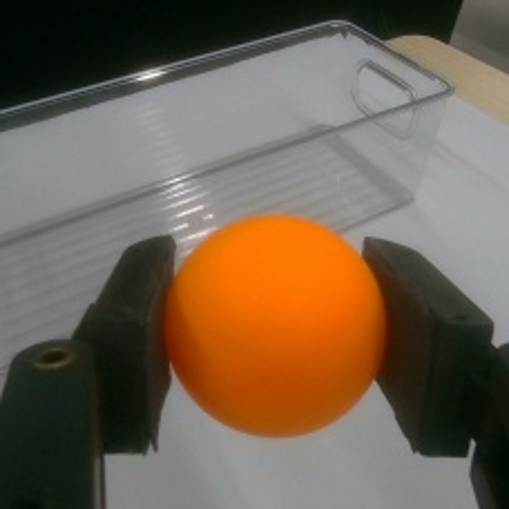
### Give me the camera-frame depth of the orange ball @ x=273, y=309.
The orange ball @ x=273, y=309 sits about 7.1 centimeters away.

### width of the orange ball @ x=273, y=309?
I'd say 3.6 centimeters.

